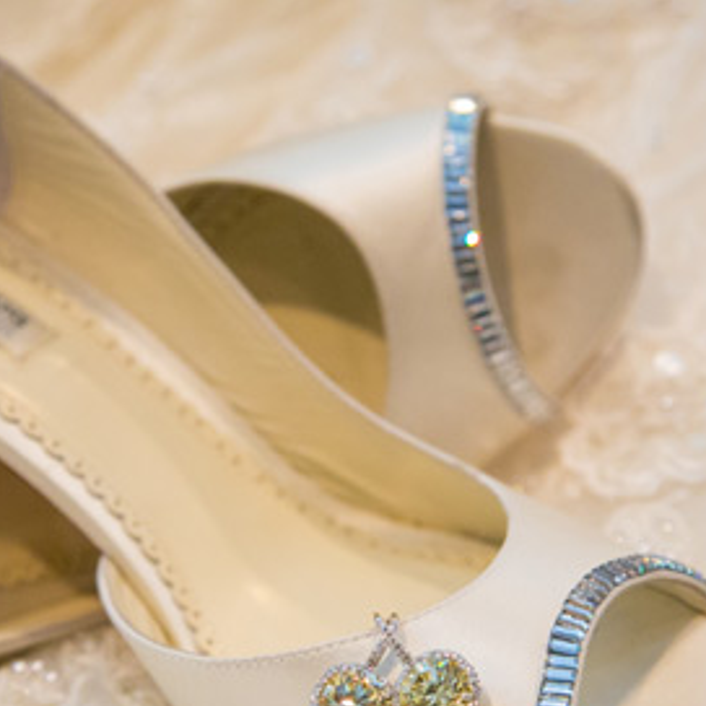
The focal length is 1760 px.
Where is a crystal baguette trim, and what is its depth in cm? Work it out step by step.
Position in the image: (476, 260)
Opposite edges: (447, 105), (528, 419)
Apparent size = sqrt((528 - 447)^2 + (419 - 105)^2) = 324 px
Physical size: about 6.3 cm
Depth = focal length * physical size / apparent size = 1760 * 6.3 / 324 = 34.2 cm
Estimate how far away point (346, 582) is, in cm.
32.3
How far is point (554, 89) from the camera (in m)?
0.421
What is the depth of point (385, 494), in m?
0.327
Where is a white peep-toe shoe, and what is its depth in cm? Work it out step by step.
Position in the image: (434, 263)
Opposite edges: (175, 195), (626, 310)
Apparent size = sqrt((626 - 175)^2 + (310 - 195)^2) = 465 px
Physical size: about 9.4 cm
Depth = focal length * physical size / apparent size = 1760 * 9.4 / 465 = 35.6 cm
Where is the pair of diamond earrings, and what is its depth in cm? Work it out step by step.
Position in the image: (406, 699)
Opposite edges: (312, 704), (478, 681)
Apparent size = sqrt((478 - 312)^2 + (704 - 681)^2) = 168 px
Physical size: about 2.5 cm
Depth = focal length * physical size / apparent size = 1760 * 2.5 / 168 = 26.2 cm
